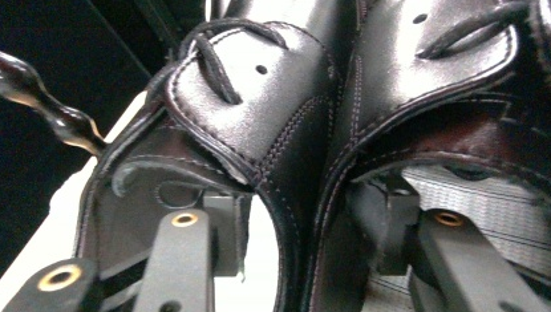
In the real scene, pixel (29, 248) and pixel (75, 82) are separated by 78 centimeters, point to point.
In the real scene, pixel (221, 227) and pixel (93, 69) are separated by 119 centimeters, point to point.
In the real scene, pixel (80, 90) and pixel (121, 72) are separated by 19 centimeters, point to point.
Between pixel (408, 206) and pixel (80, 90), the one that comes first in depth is pixel (408, 206).
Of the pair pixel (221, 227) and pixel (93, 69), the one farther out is pixel (93, 69).
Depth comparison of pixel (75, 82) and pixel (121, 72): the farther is pixel (121, 72).
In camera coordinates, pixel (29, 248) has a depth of 38 centimeters.
